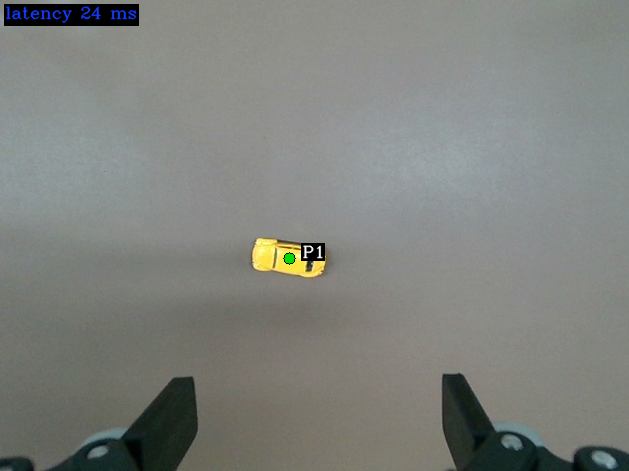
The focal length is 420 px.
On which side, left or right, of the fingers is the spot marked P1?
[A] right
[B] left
B
